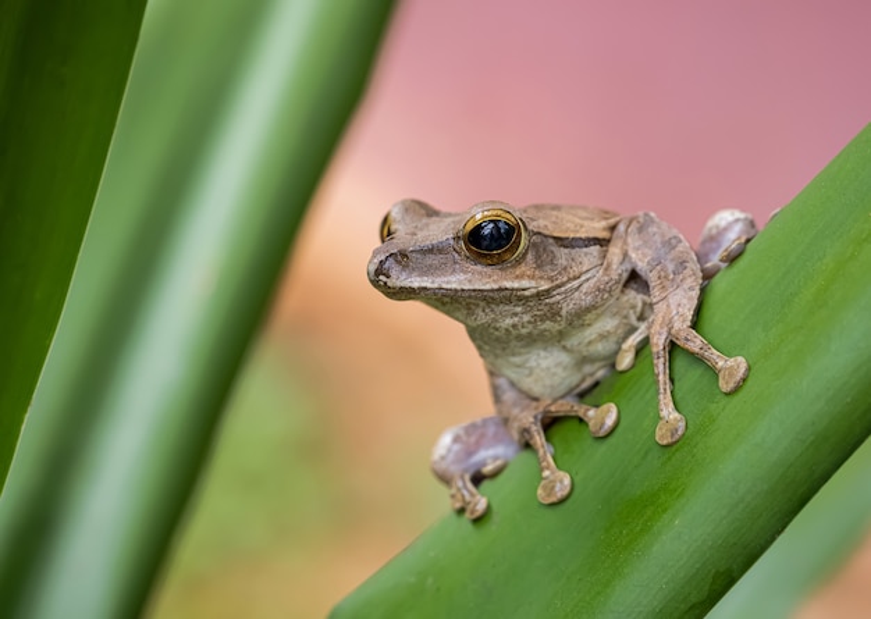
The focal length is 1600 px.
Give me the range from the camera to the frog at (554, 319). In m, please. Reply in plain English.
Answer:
In camera coordinates, the frog at (554, 319) has a depth of 0.183 m.
